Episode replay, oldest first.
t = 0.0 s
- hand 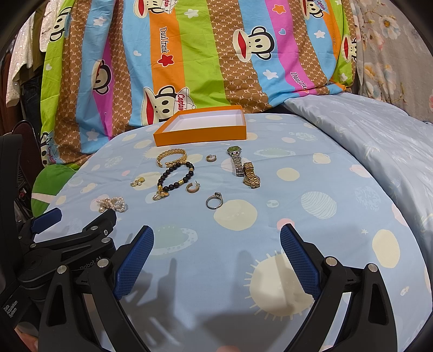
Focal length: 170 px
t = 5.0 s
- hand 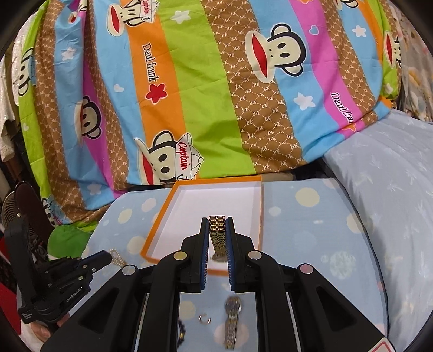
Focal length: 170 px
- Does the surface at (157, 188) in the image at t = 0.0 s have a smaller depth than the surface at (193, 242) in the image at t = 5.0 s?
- No
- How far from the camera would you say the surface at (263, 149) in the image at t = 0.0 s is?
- 299 millimeters
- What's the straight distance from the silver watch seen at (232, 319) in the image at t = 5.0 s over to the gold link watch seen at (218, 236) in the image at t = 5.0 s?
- 162 millimeters
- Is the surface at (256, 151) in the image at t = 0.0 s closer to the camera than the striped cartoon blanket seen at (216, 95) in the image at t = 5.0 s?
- Yes
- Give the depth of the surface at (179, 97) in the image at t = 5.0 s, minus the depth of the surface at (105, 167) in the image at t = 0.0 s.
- 112 millimeters
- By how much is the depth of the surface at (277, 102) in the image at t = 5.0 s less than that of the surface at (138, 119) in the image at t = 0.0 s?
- 186 millimeters
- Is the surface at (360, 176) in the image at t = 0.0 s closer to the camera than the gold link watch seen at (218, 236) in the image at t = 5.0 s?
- No
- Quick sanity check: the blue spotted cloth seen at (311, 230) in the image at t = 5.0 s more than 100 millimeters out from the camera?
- Yes
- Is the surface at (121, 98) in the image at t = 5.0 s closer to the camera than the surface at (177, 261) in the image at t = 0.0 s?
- No
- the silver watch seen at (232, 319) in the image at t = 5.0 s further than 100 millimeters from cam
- Yes
